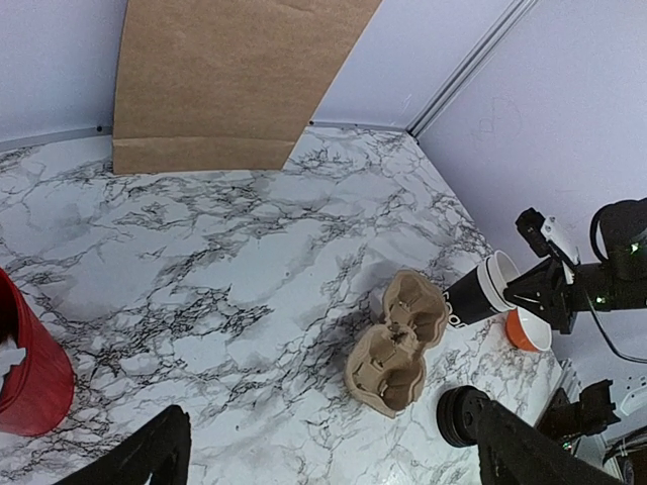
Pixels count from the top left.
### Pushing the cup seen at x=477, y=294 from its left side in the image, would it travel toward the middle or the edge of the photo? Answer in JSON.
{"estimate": "the edge"}

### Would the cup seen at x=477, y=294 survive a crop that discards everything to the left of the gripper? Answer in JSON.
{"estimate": "yes"}

